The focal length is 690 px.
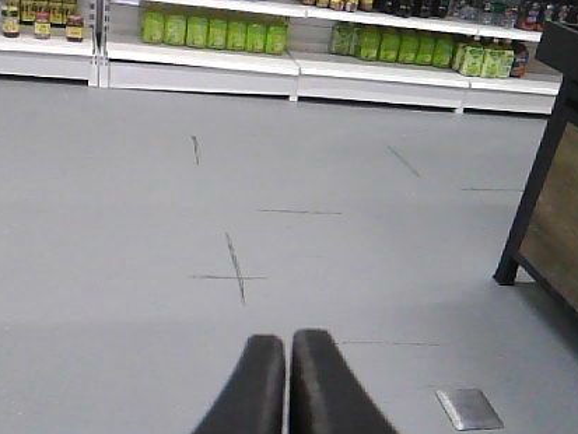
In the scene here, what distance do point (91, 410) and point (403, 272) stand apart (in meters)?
0.998

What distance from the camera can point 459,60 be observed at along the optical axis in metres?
3.606

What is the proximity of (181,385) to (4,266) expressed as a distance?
2.008ft

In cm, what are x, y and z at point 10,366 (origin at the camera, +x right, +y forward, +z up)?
(-57.2, 143.9, -30.7)

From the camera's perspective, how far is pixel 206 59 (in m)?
3.213

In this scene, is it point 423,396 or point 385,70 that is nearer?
point 423,396

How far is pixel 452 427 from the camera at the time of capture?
4.849 ft

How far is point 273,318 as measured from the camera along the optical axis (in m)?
1.721

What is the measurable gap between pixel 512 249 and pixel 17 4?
7.712 feet

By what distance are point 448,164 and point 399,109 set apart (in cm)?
66.7

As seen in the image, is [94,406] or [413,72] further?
[413,72]

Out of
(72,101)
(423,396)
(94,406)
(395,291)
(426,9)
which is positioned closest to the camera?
(94,406)

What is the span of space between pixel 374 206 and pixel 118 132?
1.022 m

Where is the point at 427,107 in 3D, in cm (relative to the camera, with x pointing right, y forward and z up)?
(71.7, 357.9, 56.8)

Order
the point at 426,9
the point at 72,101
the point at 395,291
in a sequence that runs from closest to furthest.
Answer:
the point at 395,291
the point at 72,101
the point at 426,9

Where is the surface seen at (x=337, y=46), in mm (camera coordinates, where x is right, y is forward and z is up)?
(256, 3611, 890)

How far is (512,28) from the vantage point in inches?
139.12

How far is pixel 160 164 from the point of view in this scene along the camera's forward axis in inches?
96.45

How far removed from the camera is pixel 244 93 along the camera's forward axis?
3.294 meters

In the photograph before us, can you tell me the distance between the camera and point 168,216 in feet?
6.931

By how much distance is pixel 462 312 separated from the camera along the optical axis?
6.169ft

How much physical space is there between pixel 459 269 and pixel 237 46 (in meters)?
1.784

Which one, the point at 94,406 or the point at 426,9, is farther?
the point at 426,9
